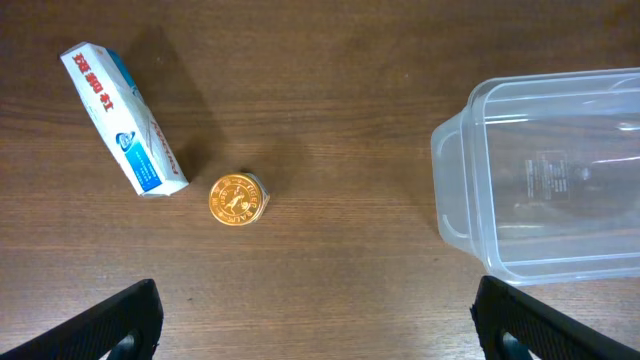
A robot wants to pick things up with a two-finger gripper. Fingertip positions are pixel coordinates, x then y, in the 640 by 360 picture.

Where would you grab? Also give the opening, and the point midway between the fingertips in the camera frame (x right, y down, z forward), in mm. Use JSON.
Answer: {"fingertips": [[93, 128], [176, 126]], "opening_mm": 68, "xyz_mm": [-156, -45, 269]}

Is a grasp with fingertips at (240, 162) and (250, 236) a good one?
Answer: Yes

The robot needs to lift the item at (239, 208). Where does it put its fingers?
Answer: [[242, 164], [243, 235]]

